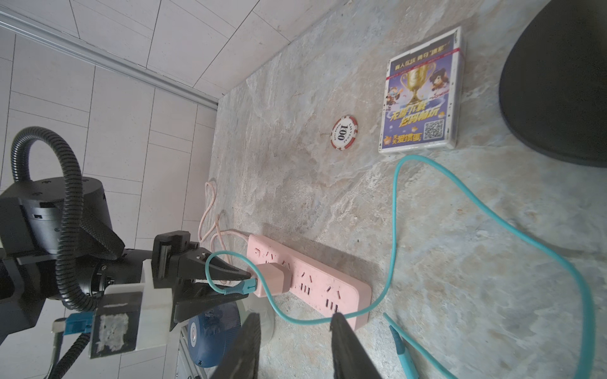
From the camera's viewpoint, the farther of the pink adapter @ <272, 279> and pixel <449, 302> is the pink adapter @ <272, 279>.
Of the pair the dark blue grinder @ <210, 331> and pixel <366, 250>, the one farther out is the dark blue grinder @ <210, 331>.
Pixel <360, 126> is at a depth of 26 centimetres.
